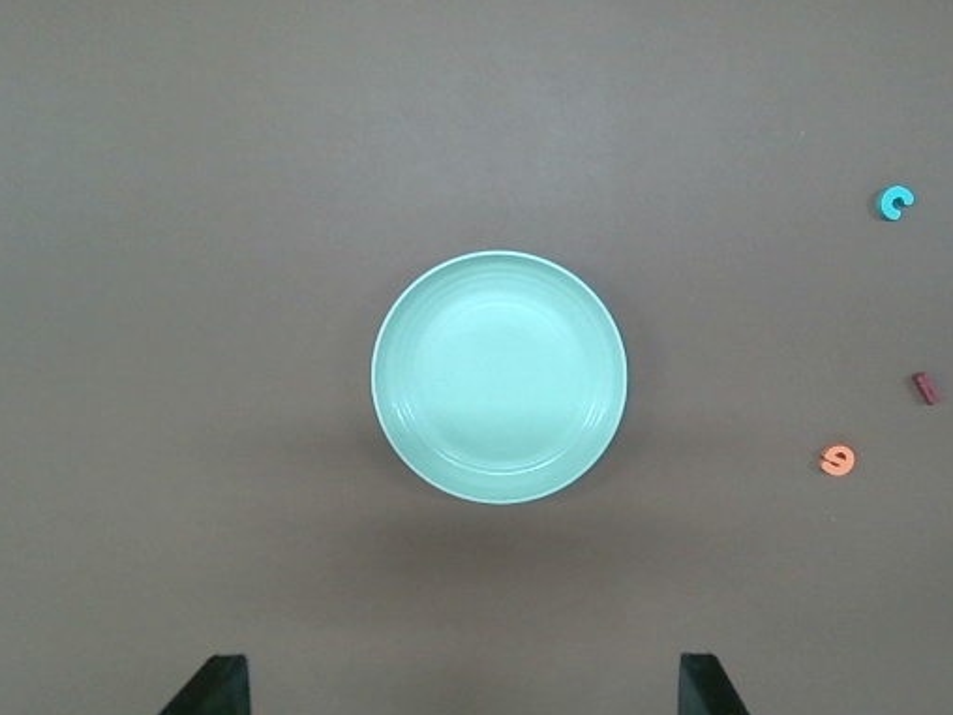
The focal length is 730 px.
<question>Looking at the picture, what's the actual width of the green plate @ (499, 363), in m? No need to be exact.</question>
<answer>0.19 meters.</answer>
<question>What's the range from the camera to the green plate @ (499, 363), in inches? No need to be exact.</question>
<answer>23 inches.</answer>
